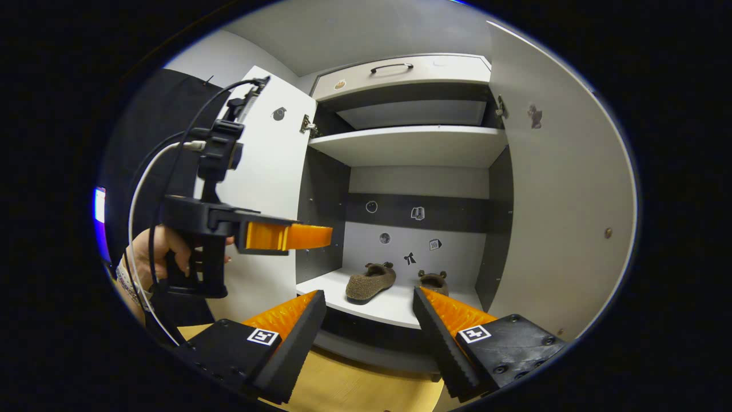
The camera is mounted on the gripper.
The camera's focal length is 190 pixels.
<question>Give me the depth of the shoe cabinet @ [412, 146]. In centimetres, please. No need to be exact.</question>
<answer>Approximately 43 centimetres.</answer>
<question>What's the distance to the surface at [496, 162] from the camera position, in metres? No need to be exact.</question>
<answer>Approximately 0.39 metres.</answer>
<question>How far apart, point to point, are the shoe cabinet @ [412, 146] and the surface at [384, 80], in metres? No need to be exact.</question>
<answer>Approximately 0.23 metres.</answer>
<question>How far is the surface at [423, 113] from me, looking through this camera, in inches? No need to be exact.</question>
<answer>Approximately 20 inches.</answer>
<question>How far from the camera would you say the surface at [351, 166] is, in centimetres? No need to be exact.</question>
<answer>Approximately 69 centimetres.</answer>
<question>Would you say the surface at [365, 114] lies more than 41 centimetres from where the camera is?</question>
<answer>Yes.</answer>
